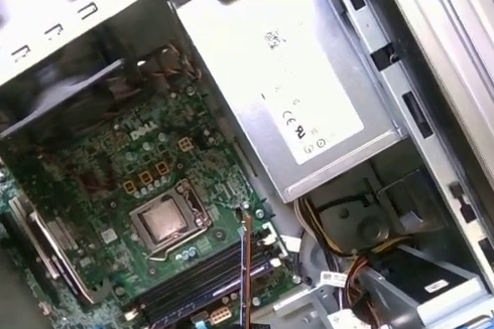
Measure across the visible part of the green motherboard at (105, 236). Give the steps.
Actual size ≈ 24.1 cm
Endpoints: (27, 278), (241, 164)
Size in pixels = √((241 − 27)² + (278 − 164)²) = 242 px
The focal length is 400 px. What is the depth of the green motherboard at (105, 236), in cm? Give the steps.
Depth = focal length × actual size ÷ size in pixels = 400 × 24.1 ÷ 242 = 39.8 cm
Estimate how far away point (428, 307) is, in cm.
23.4
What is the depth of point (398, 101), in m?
0.215
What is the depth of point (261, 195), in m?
0.385
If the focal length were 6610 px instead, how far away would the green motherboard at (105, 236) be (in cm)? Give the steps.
Depth = focal length × actual size ÷ size in pixels = 6610 × 24.1 ÷ 242 = 658.3 cm
